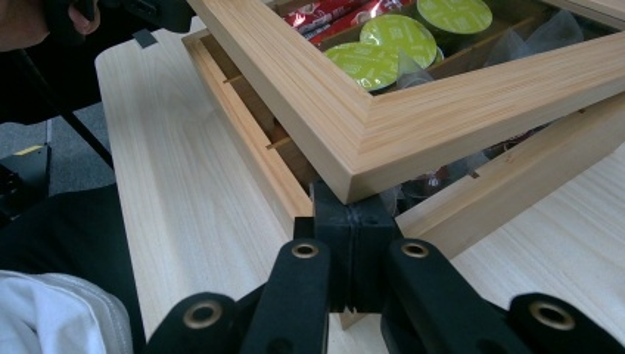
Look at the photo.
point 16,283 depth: 22.9 centimeters
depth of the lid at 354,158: 8.2 centimeters
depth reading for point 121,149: 29.1 centimeters
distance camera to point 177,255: 21.9 centimeters
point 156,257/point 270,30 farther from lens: point 156,257
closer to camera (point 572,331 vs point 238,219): point 572,331
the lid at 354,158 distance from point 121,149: 28.0 centimeters
